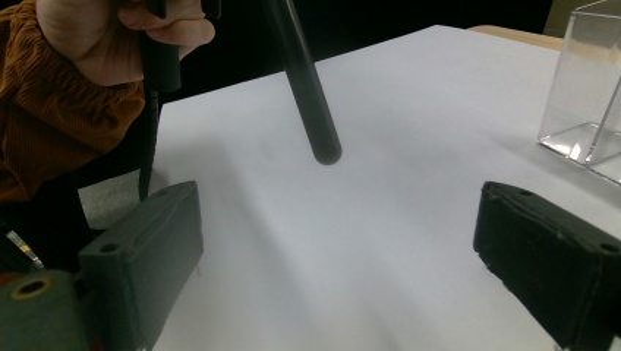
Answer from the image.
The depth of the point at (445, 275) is 18.3cm.
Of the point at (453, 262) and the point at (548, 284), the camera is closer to the point at (548, 284).
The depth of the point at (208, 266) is 22.2cm.
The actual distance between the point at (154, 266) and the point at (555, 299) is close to 8.7cm.
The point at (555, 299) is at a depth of 6.9cm.
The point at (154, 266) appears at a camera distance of 6.8cm.
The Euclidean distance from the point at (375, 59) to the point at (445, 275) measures 38.7cm.
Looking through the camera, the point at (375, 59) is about 48.9cm away.
